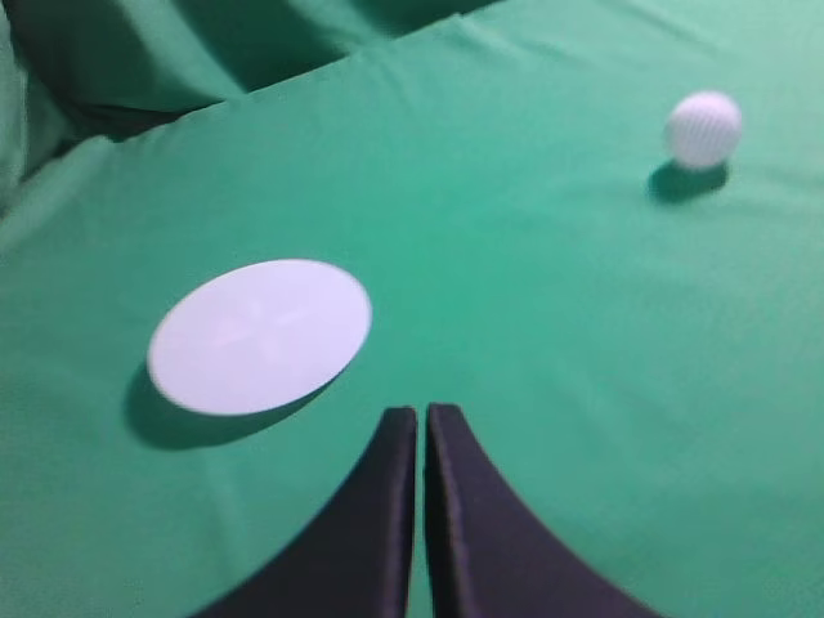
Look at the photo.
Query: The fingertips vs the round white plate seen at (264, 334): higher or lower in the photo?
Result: In the photo, the fingertips appear lower than the round white plate seen at (264, 334).
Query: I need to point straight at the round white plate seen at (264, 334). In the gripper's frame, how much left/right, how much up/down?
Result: The alignment correction needed for the round white plate seen at (264, 334) in the gripper frame is 8.2cm to the left and 7.2cm down.
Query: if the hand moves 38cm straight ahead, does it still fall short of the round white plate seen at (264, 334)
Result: No
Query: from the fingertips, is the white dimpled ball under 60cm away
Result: Yes
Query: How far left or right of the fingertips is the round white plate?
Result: Laterally, the round white plate lies away from the gripper tips by 8.2cm to the left.
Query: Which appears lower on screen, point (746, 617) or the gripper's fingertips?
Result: Point (746, 617) is lower in the shot.
